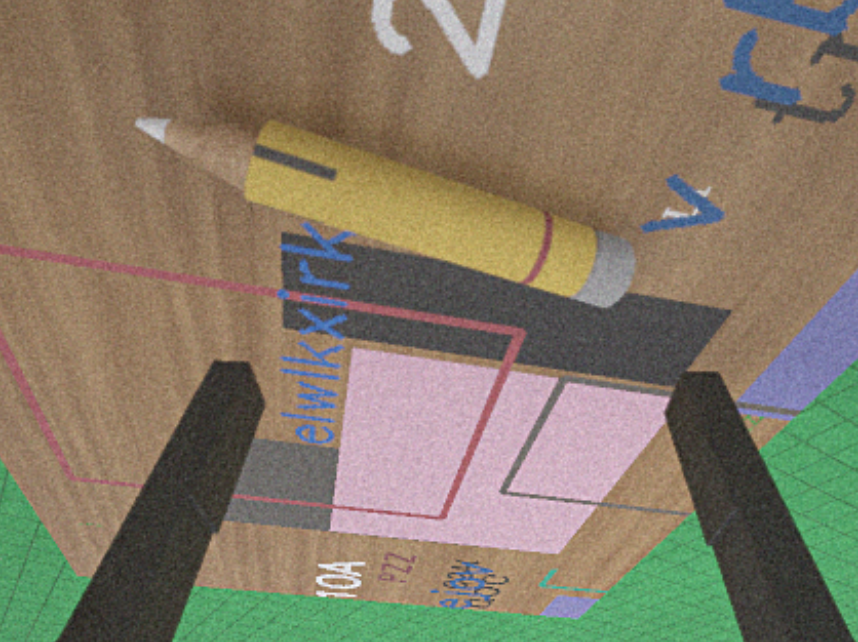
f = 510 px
**If the gripper were to line up with the marker, would it shift left or right?**
left

**How far are the pincers' tips from the spot at pixel (581, 503), in metres? Number only.**
0.127

**Is the gripper lined up with the spot at pixel (142, 269) to within 0.04 m?**
no

**How far must you still advance to be level with the marker, in metres? Number only.**
0.018

**Is the spot at pixel (142, 269) beyond where the jaws end up after a 0.02 m advance along their pointing direction?**
yes

